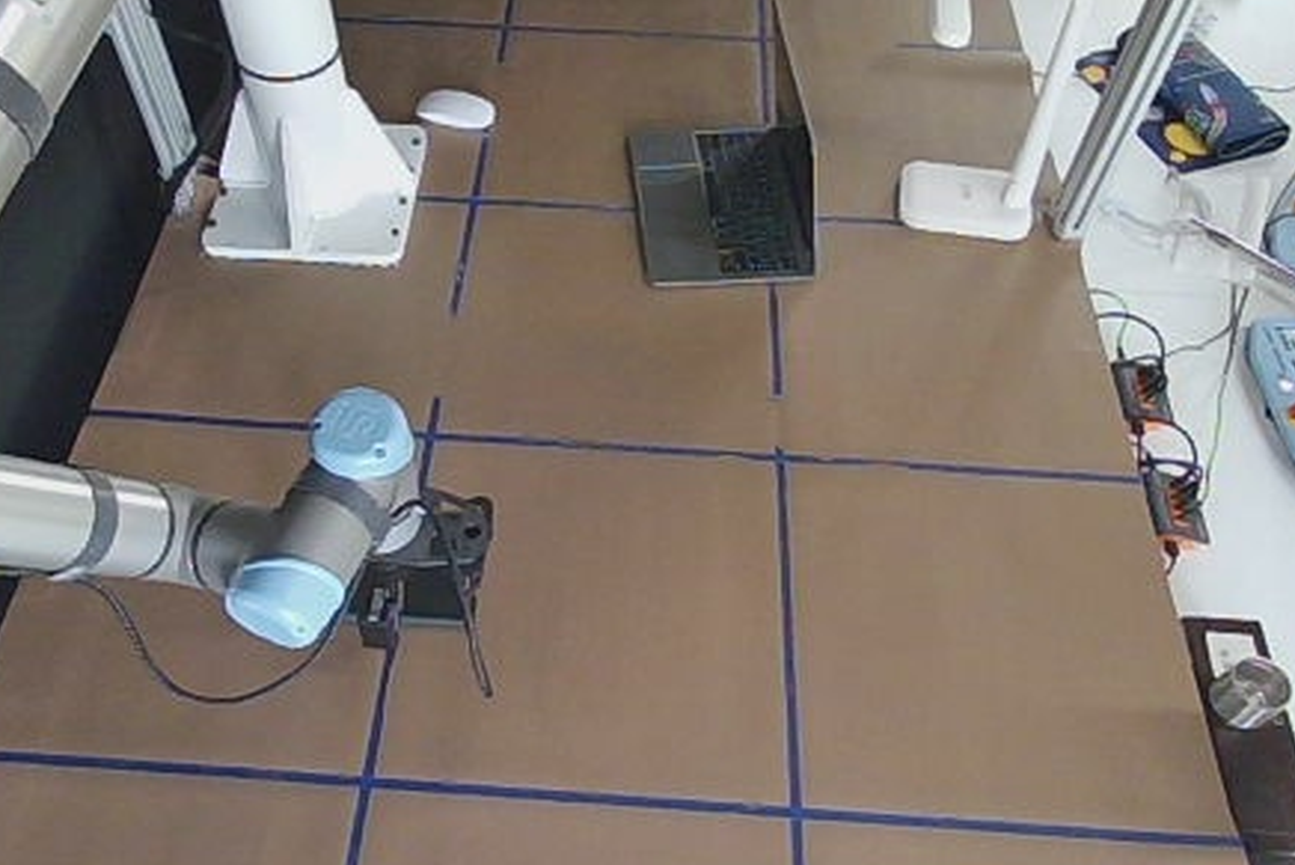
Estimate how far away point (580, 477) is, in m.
1.223
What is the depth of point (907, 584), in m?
1.148
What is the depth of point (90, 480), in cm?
77.4
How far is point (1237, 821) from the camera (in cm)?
100.5
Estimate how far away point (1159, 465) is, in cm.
131.3
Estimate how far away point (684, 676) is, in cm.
108.7
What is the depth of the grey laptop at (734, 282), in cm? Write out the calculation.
Opposite edges: (654, 286), (815, 277)
Actual span ≈ 20.5 cm
Span in the image = √((815 - 654)² + (286 - 277)²) = 161 px
Focal length ≈ 1100 px
Depth = focal length · actual span / span in the image = 1100 · 20.5 / 161 = 140.1 cm
